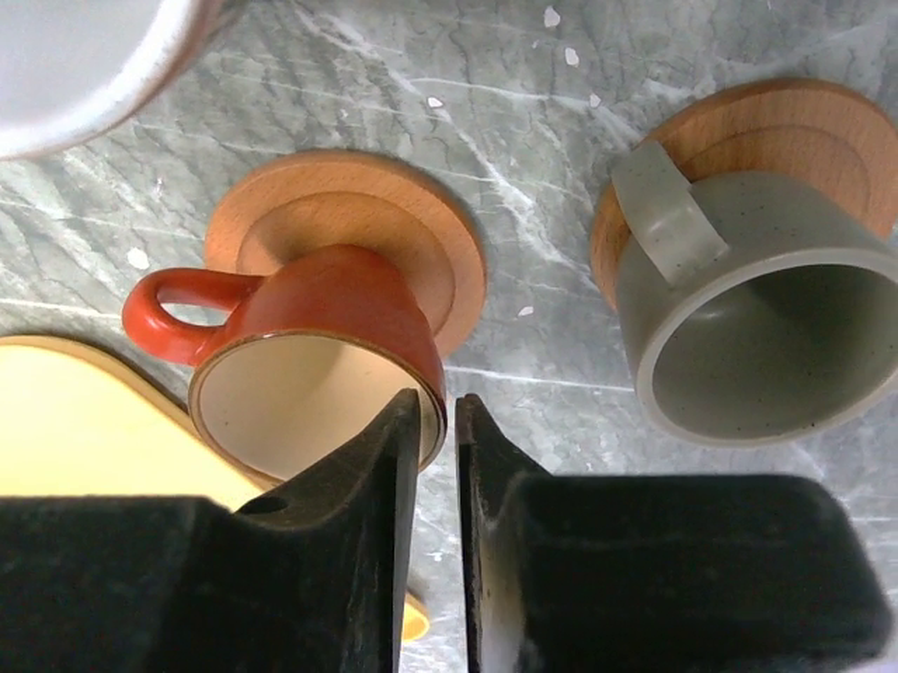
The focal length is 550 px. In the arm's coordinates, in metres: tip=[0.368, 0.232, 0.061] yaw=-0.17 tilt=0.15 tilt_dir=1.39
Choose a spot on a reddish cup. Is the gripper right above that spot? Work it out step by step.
Reddish cup: at (331, 330)
Where the gripper would land: (450, 294)
Gap right in the image ≈ -0.025 m
Gap up in the image ≈ 0.030 m, ignoring height (the point only appears below the landing spot because of the viewpoint)
Image right, in the arm's axes = (cos(yaw), sin(yaw)) = (cos(-0.17), sin(-0.17)) = (0.986, -0.169)
Image up, in the arm's axes = (-sin(yaw), cos(yaw)) = (0.169, 0.986)
Move = gap right × image right + gap up × image up = -0.025 × (0.986, -0.169) + 0.030 × (0.169, 0.986) = (-0.020, 0.034) m
Goal = tip + move = (0.368, 0.232) + (-0.020, 0.034) = (0.348, 0.266) m
Distance to move = √((-0.020)² + 0.034²) = 0.039 m
Lined up (within 0.02 m)? 0.039 ≥ 0.02, so no
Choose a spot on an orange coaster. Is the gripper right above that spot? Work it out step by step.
Orange coaster: at (306, 202)
Where the gripper would land: (450, 294)
Gap right in the image ≈ -0.042 m
Gap up in the image ≈ 0.032 m
Image right, in the arm's axes = (cos(yaw), sin(yaw)) = (cos(-0.17), sin(-0.17)) = (0.986, -0.169)
Image up, in the arm's axes = (-sin(yaw), cos(yaw)) = (0.169, 0.986)
Move = gap right × image right + gap up × image up = -0.042 × (0.986, -0.169) + 0.032 × (0.169, 0.986) = (-0.036, 0.039) m
Goal = tip + move = (0.368, 0.232) + (-0.036, 0.039) = (0.332, 0.271) m
Distance to move = √((-0.036)² + 0.039²) = 0.053 m
Lined up (within 0.02 m)? 0.053 ≥ 0.02, so no
